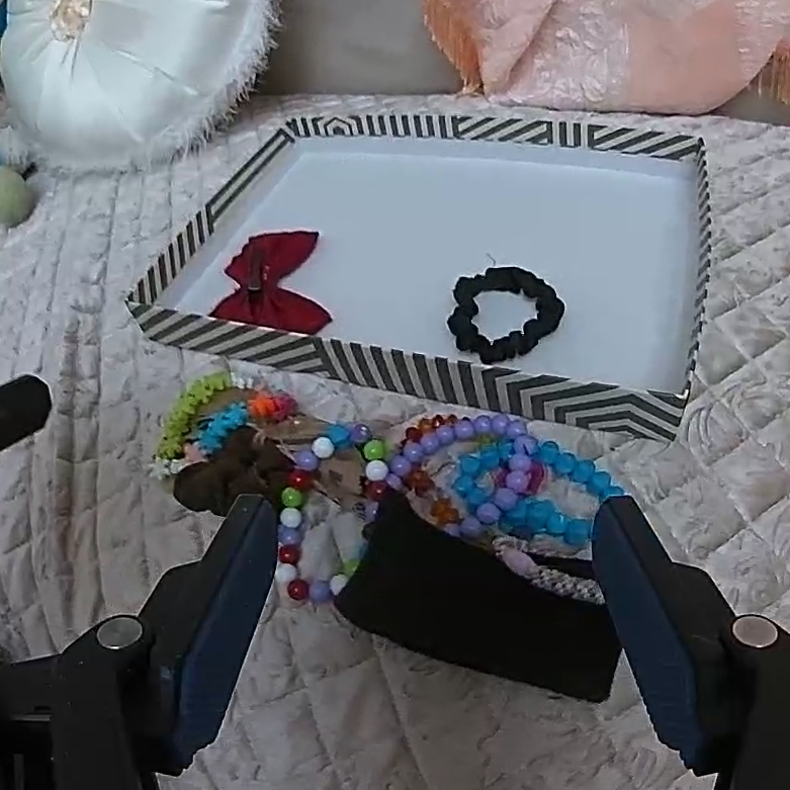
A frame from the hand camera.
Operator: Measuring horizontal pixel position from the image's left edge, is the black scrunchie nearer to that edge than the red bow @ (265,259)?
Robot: no
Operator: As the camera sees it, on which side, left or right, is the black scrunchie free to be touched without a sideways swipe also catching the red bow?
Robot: right
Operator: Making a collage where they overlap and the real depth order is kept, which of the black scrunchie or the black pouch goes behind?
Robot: the black scrunchie
